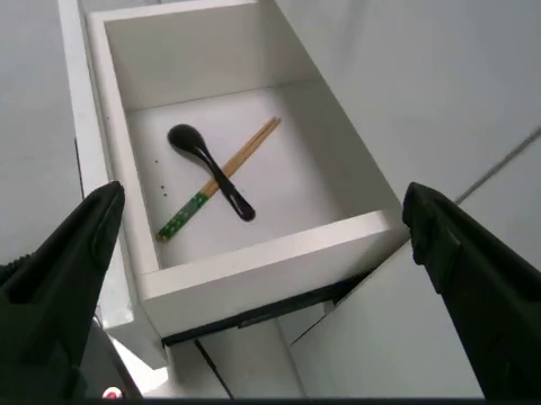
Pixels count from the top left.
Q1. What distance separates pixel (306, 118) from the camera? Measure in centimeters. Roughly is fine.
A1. Roughly 52 cm from the viewpoint.

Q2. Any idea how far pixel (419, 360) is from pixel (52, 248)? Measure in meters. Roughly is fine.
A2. About 0.27 m, straight-line.

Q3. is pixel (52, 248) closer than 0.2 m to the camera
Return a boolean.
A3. true

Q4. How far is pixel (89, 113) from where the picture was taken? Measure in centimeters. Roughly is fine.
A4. The depth is 27 cm.

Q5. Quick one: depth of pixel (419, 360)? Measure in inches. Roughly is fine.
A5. Somewhere near 11 in.

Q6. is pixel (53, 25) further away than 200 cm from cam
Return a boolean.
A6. false

